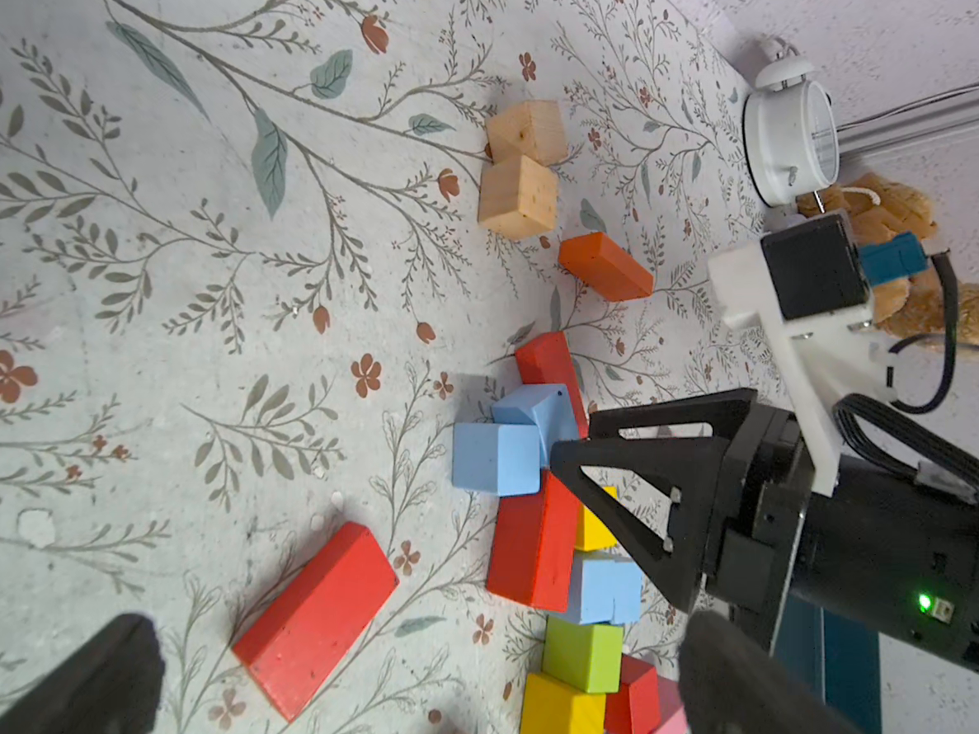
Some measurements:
How far is the long light blue building block at pixel column 604, row 577 from the end of the gripper fingers in metres?
0.229 m

